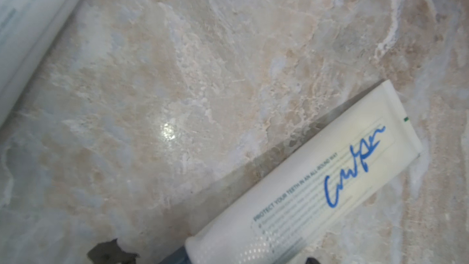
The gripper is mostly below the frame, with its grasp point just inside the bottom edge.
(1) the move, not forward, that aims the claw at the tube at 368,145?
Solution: 8.1cm right and 3.0cm up.
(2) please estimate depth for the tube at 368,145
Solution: 12.3cm.
